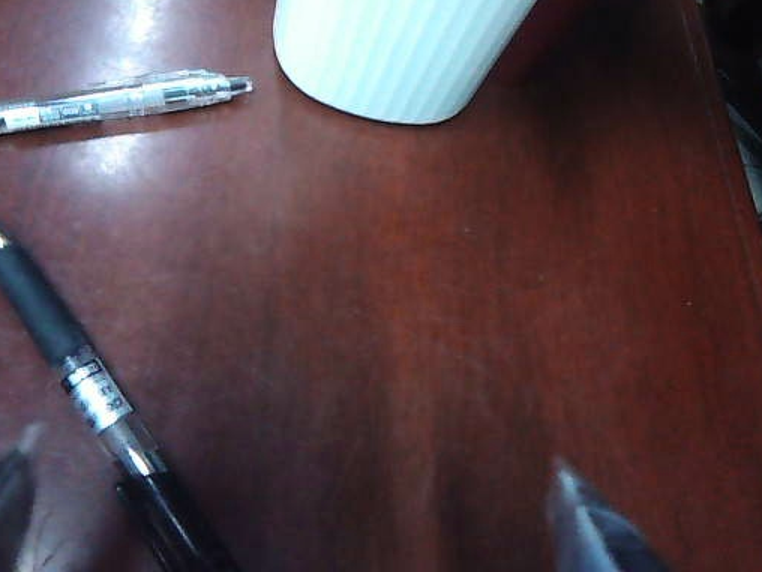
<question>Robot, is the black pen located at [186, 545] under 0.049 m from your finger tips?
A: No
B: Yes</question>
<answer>A</answer>
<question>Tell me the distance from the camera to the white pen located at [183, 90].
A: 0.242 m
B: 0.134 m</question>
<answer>A</answer>
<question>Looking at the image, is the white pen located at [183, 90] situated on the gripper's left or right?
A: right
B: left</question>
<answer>B</answer>
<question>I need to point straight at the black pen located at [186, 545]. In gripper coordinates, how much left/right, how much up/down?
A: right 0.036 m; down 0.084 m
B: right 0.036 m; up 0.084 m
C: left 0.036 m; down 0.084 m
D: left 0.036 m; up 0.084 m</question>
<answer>C</answer>
